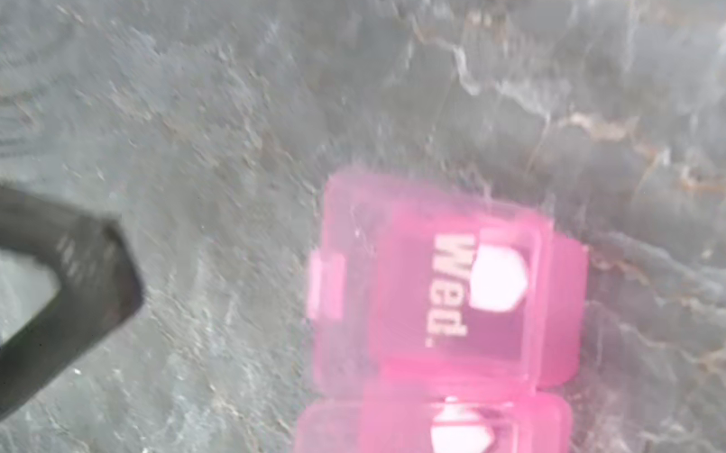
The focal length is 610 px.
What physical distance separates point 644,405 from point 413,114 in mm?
83

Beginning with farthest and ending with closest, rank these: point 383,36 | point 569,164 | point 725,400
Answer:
point 383,36, point 569,164, point 725,400

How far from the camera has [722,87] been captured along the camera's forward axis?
0.101 m

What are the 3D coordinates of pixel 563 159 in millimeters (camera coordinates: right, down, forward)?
(41, -12, 121)

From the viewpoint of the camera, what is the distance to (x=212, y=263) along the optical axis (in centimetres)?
20.4

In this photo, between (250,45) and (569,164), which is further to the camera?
(250,45)

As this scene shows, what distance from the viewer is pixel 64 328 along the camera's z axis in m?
0.116

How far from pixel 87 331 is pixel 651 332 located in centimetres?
10.0

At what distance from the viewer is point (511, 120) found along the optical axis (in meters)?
0.131

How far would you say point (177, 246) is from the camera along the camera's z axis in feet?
0.721

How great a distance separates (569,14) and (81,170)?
0.710ft

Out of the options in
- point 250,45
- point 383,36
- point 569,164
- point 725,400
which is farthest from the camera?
point 250,45

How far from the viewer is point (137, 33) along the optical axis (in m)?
0.253

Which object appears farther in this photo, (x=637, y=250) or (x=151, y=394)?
(x=151, y=394)

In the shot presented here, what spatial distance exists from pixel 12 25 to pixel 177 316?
20.2cm

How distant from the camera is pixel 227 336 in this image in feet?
0.635

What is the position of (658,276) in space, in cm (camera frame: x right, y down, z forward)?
(5.4, 0.8, 10.3)

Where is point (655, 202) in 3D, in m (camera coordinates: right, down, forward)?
(0.054, -0.004, 0.106)

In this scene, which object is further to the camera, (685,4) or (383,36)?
(383,36)

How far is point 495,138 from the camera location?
0.439ft

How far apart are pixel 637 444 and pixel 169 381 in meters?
0.162

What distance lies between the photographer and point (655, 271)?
0.342 ft
